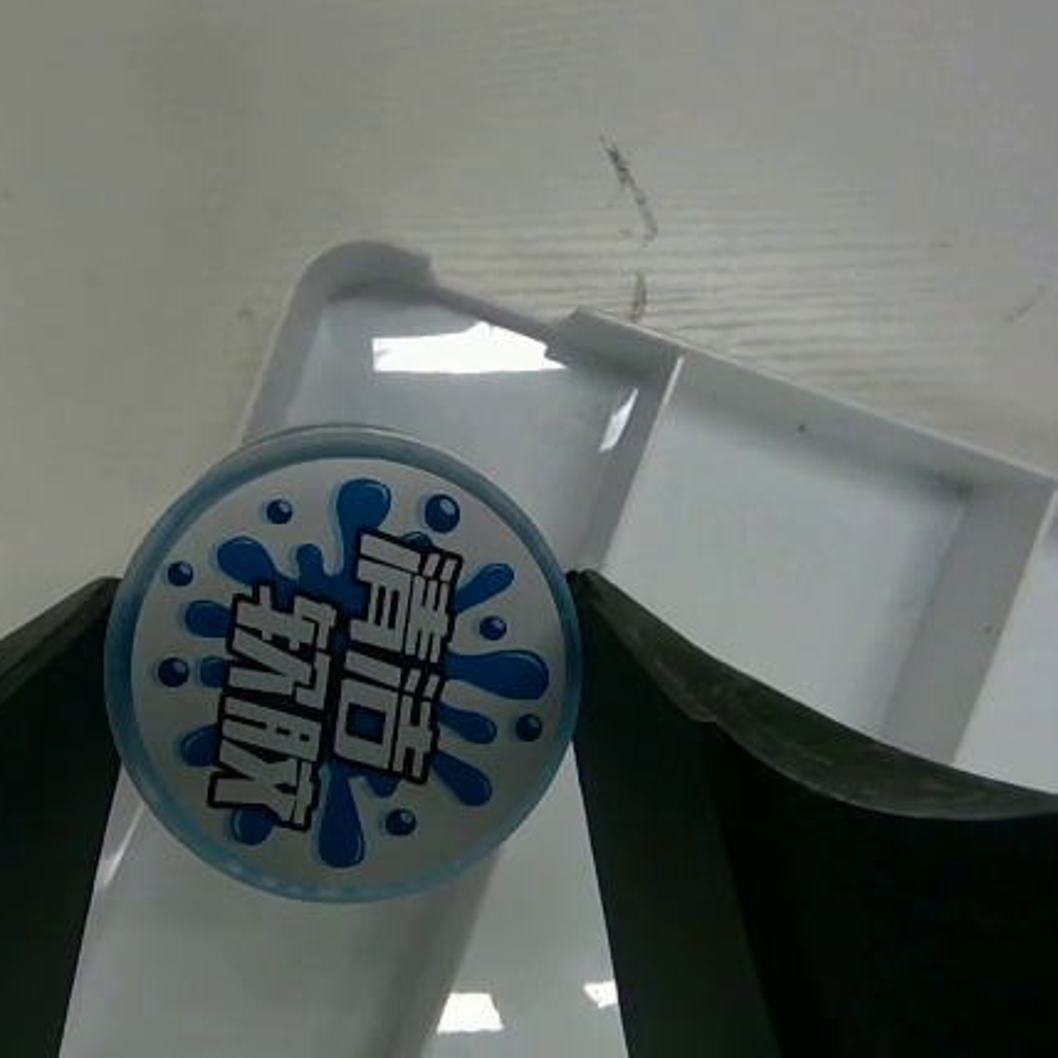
Suppose two copies of the white tray at pixel (950, 599) slid sideways at the same speed in opposite directions. Which way, right or left, is the one that exits the photo last going?
A: left B: right

A

Does the blue-and-white lid at pixel (344, 631) appear somewhere other than left of the photo's centre?
A: yes B: no

B

Where would the blue-and-white lid at pixel (344, 631) land, bottom or top, once the image is given a quarter-turn counterclockwise?
A: bottom B: top

A

